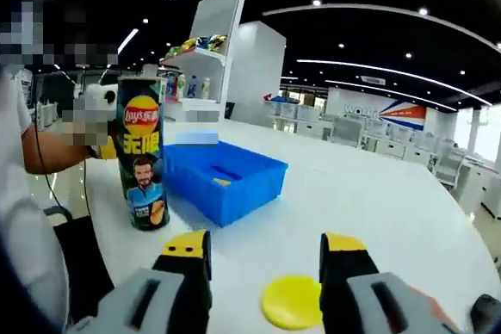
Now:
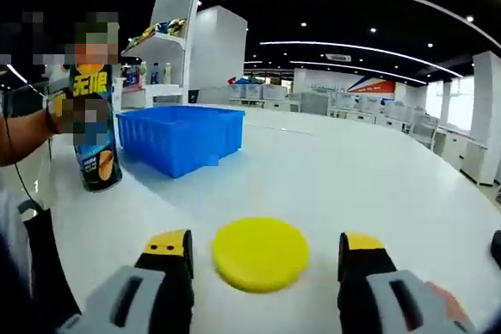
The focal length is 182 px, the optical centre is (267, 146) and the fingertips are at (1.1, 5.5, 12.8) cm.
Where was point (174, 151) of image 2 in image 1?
[224, 207]
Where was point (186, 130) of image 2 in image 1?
[236, 187]
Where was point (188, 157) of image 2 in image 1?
[234, 209]
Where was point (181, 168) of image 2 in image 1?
[227, 218]
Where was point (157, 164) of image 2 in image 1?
[204, 210]
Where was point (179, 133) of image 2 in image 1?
[230, 191]
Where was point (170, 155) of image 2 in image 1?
[221, 210]
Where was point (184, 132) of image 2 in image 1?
[234, 189]
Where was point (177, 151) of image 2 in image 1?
[226, 204]
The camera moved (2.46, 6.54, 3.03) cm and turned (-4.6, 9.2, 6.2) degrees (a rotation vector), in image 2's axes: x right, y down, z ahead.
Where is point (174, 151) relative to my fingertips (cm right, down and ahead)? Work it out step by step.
Same point in image 1: (224, 207)
Lens distortion: too large to triangulate
Depth ≈ 20.0 cm
Right of the camera ≈ -11.4 cm
Down from the camera ≈ 0.6 cm
Offset = (right, down, depth) − fingertips = (-11.4, 0.6, 20.0) − (1.1, 5.5, 12.8) = (-12.5, -4.9, 7.2) cm
Between the fingers? no
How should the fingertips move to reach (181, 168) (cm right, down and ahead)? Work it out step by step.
Same point in image 1: (227, 218)
Lens distortion: too large to triangulate
Depth ≈ 21.5 cm
Right of the camera ≈ -11.2 cm
Down from the camera ≈ 2.8 cm
Offset = (right, down, depth) − fingertips = (-11.2, 2.8, 21.5) − (1.1, 5.5, 12.8) = (-12.3, -2.7, 8.7) cm
Between the fingers? no
